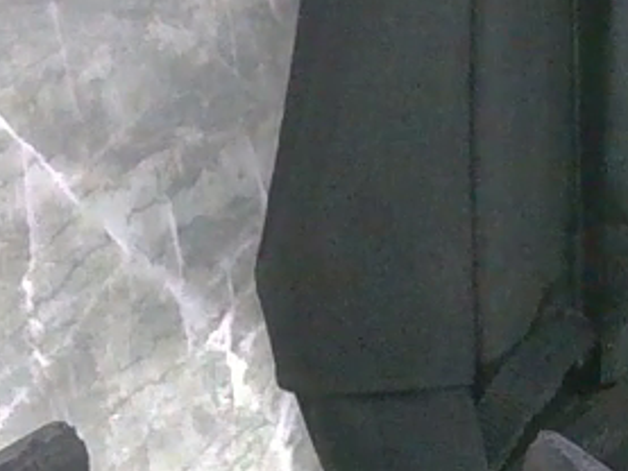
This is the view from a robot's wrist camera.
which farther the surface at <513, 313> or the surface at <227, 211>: The surface at <227, 211>.
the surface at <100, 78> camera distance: 23.2 cm.
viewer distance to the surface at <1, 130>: 22.6 cm.
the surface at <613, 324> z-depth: 19.1 cm.
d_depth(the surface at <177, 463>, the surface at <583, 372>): 3.1 cm.
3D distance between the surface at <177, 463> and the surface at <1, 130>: 8.7 cm.
